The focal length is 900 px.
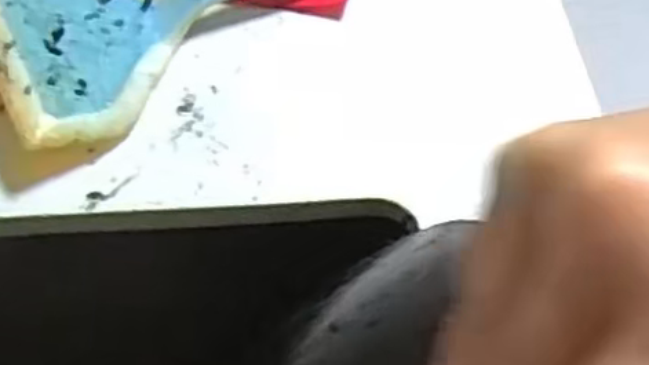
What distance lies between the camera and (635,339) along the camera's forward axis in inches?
5.66

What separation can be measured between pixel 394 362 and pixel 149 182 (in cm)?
16.3

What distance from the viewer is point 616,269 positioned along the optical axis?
0.487ft

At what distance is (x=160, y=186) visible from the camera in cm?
37.9

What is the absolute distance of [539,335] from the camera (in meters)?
0.165

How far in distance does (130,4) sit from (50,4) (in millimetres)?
38

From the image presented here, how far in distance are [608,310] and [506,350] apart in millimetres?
29

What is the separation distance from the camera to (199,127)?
1.314ft

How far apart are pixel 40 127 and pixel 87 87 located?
30mm

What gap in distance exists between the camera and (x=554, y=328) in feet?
0.528

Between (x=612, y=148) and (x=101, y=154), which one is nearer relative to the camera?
(x=612, y=148)

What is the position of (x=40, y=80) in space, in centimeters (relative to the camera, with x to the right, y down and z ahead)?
(-12.0, -4.3, 38.2)

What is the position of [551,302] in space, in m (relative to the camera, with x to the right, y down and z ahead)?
(0.041, 0.022, 0.163)

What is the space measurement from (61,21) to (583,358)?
317 millimetres

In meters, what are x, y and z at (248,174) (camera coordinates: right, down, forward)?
(-0.032, -0.004, 0.387)

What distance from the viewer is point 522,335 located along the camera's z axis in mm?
170

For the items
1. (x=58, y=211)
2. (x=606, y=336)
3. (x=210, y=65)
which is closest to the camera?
(x=606, y=336)

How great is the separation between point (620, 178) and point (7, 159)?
0.298 meters

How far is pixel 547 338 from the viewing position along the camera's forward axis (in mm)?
163

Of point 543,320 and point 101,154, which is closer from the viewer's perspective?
point 543,320

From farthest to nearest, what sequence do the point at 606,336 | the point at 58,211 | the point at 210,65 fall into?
the point at 210,65, the point at 58,211, the point at 606,336

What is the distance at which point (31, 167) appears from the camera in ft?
1.260
